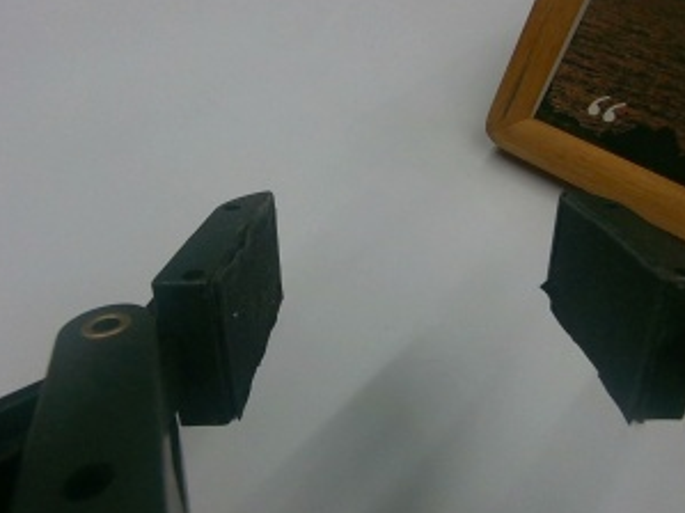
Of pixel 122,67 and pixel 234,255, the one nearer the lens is pixel 234,255.
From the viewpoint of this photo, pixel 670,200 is 0.156 m away.
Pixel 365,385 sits 0.135 m from the camera.
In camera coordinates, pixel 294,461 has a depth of 0.123 m.
